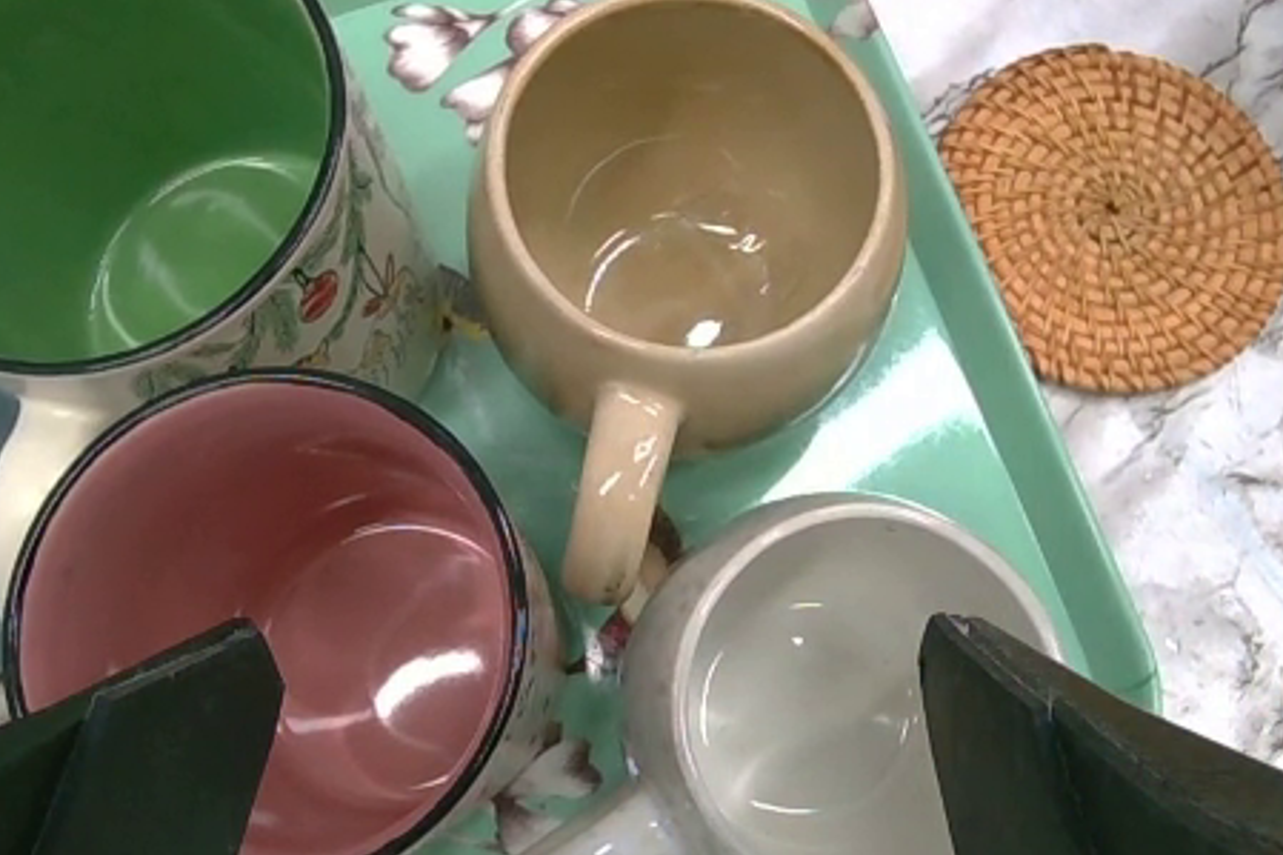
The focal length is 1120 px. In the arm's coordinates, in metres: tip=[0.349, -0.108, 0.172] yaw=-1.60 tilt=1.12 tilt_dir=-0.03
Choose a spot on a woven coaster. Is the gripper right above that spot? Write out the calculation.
Woven coaster: at (1127, 195)
Going straight down, the gripper lands at: (618, 693)
Offset right in the image ≈ 0.147 m
Offset up in the image ≈ 0.145 m
Image right, in the arm's axes = (cos(yaw), sin(yaw)) = (cos(-1.60), sin(-1.60)) = (-0.029, -1.000)
Image up, in the arm's axes = (-sin(yaw), cos(yaw)) = (1.000, -0.029)
Move = offset right × image right + offset up × image up = 0.147 × (-0.029, -1.000) + 0.145 × (1.000, -0.029) = (0.141, -0.151) m
New position = tip + move = (0.349, -0.108) + (0.141, -0.151) = (0.490, -0.259) m
Distance to move = √(0.141² + (-0.151)²) = 0.207 m
Lined up (within 0.02 m)? 0.207 ≥ 0.02, so no
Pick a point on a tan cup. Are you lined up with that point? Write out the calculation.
Tan cup: at (687, 210)
Going straight down, the gripper lands at: (618, 693)
Offset right in the image ≈ 0.018 m
Offset up in the image ≈ 0.132 m
Image right, in the arm's axes = (cos(yaw), sin(yaw)) = (cos(-1.60), sin(-1.60)) = (-0.029, -1.000)
Image up, in the arm's axes = (-sin(yaw), cos(yaw)) = (1.000, -0.029)
Move = offset right × image right + offset up × image up = 0.018 × (-0.029, -1.000) + 0.132 × (1.000, -0.029) = (0.131, -0.022) m
New position = tip + move = (0.349, -0.108) + (0.131, -0.022) = (0.480, -0.130) m
Distance to move = √(0.131² + (-0.022)²) = 0.133 m
Lined up (within 0.02 m)? 0.133 ≥ 0.02, so no
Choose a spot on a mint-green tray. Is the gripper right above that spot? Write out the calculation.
Mint-green tray: at (432, 1)
Going straight down, the gripper lands at: (618, 693)
Offset right in the image ≈ -0.057 m
Offset up in the image ≈ 0.210 m
Image right, in the arm's axes = (cos(yaw), sin(yaw)) = (cos(-1.60), sin(-1.60)) = (-0.029, -1.000)
Image up, in the arm's axes = (-sin(yaw), cos(yaw)) = (1.000, -0.029)
Move = offset right × image right + offset up × image up = -0.057 × (-0.029, -1.000) + 0.210 × (1.000, -0.029) = (0.212, 0.051) m
New position = tip + move = (0.349, -0.108) + (0.212, 0.051) = (0.561, -0.057) m
Distance to move = √(0.212² + 0.051²) = 0.218 m
Lined up (within 0.02 m)? 0.218 ≥ 0.02, so no
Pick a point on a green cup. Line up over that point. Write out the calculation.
Green cup: at (104, 175)
Going straight down, the gripper lands at: (618, 693)
Offset right in the image ≈ -0.130 m
Offset up in the image ≈ 0.132 m
Image right, in the arm's axes = (cos(yaw), sin(yaw)) = (cos(-1.60), sin(-1.60)) = (-0.029, -1.000)
Image up, in the arm's axes = (-sin(yaw), cos(yaw)) = (1.000, -0.029)
Move = offset right × image right + offset up × image up = -0.130 × (-0.029, -1.000) + 0.132 × (1.000, -0.029) = (0.136, 0.126) m
New position = tip + move = (0.349, -0.108) + (0.136, 0.126) = (0.485, 0.018) m
Distance to move = √(0.136² + 0.126²) = 0.185 m
Lined up already (within 0.02 m)? 0.185 ≥ 0.02, so no
